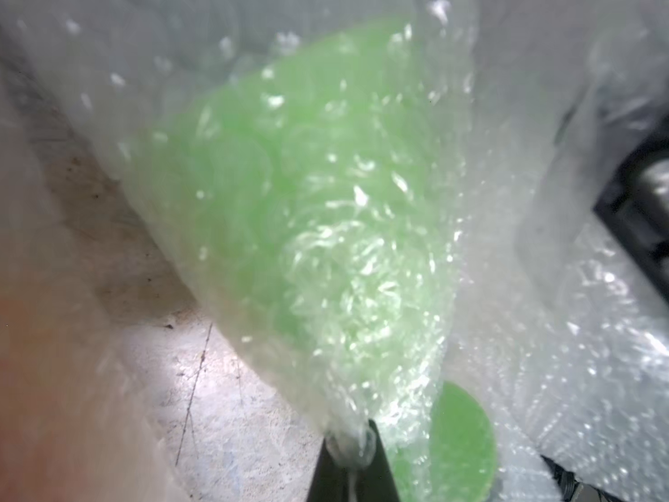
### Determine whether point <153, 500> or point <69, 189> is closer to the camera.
point <69, 189>

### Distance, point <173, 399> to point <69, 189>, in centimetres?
about 8.5cm

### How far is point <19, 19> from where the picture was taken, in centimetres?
about 9.1cm

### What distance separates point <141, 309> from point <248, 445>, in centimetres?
about 8.3cm

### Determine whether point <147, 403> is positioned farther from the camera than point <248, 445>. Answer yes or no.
no

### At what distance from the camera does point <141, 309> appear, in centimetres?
about 12.0cm

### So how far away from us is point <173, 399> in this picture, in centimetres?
about 13.1cm

